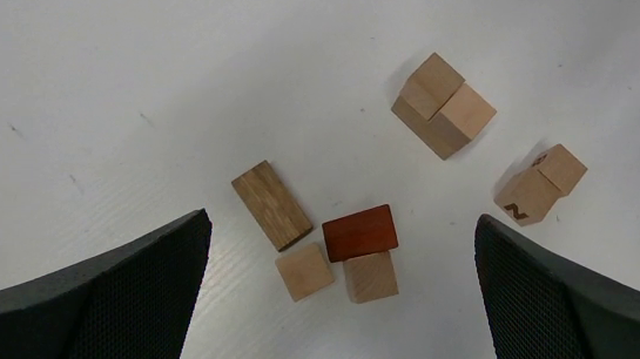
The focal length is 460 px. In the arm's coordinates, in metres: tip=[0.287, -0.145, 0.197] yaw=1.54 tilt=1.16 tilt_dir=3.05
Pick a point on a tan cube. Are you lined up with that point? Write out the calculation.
Tan cube: at (305, 271)
Going straight down, the gripper lands at: (316, 258)
Offset right in the image ≈ -0.007 m
Offset up in the image ≈ -0.008 m
Image right, in the arm's axes = (cos(yaw), sin(yaw)) = (cos(1.54), sin(1.54)) = (0.031, 1.000)
Image up, in the arm's axes = (-sin(yaw), cos(yaw)) = (-1.000, 0.031)
Move = offset right × image right + offset up × image up = -0.007 × (0.031, 1.000) + (-0.008) × (-1.000, 0.031) = (0.008, -0.007) m
New position = tip + move = (0.287, -0.145) + (0.008, -0.007) = (0.295, -0.152) m
Distance to move = √(0.008² + (-0.007)²) = 0.011 m
Lined up (within 0.02 m)? 0.011 < 0.02, so yes
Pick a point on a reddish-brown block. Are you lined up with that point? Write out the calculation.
Reddish-brown block: at (365, 232)
Going straight down, the gripper lands at: (316, 258)
Offset right in the image ≈ 0.032 m
Offset up in the image ≈ 0.018 m
Image right, in the arm's axes = (cos(yaw), sin(yaw)) = (cos(1.54), sin(1.54)) = (0.031, 1.000)
Image up, in the arm's axes = (-sin(yaw), cos(yaw)) = (-1.000, 0.031)
Move = offset right × image right + offset up × image up = 0.032 × (0.031, 1.000) + 0.018 × (-1.000, 0.031) = (-0.017, 0.033) m
New position = tip + move = (0.287, -0.145) + (-0.017, 0.033) = (0.270, -0.112) m
Distance to move = √((-0.017)² + 0.033²) = 0.037 m
Lined up (within 0.02 m)? 0.037 ≥ 0.02, so no
